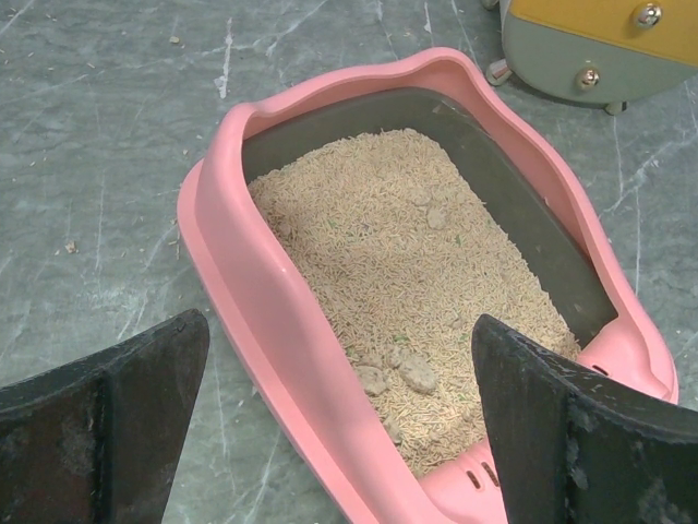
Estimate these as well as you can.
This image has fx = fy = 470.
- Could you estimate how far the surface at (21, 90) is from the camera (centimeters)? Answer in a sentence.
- The z-distance from the camera to the surface at (21, 90) is 40.4 centimeters.
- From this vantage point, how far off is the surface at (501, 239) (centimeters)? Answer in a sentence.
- The distance from the camera to the surface at (501, 239) is 42.6 centimeters.
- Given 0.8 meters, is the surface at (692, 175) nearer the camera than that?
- Yes
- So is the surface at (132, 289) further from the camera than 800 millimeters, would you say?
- No
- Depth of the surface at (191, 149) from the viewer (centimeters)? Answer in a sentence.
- The camera is separated from the surface at (191, 149) by 41.6 centimeters.
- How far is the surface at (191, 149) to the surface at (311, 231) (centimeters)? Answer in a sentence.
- The straight-line distance between the surface at (191, 149) and the surface at (311, 231) is 13.2 centimeters.
